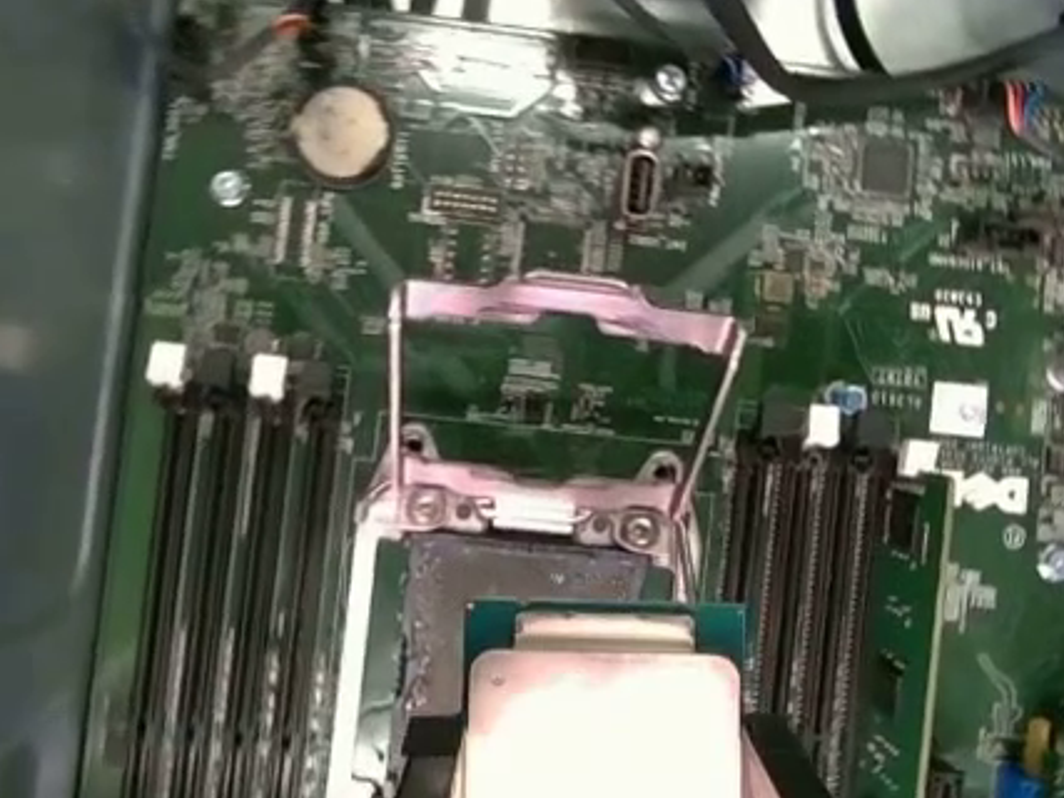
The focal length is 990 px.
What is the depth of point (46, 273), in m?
0.177
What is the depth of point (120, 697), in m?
0.210
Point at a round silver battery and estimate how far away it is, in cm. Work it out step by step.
Position in the image: (345, 125)
Edge pixels: (298, 156), (387, 112)
Apparent size = sqrt((387 - 298)^2 + (156 - 112)^2) = 99 px
True size: about 2.1 cm
Distance from the camera = focal length * true size / apparent size = 990 * 2.1 / 99 = 21.0 cm
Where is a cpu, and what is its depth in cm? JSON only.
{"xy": [601, 769], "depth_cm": 14.7}
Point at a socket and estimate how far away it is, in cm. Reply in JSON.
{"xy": [422, 619], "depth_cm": 21.3}
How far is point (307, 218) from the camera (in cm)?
21.8
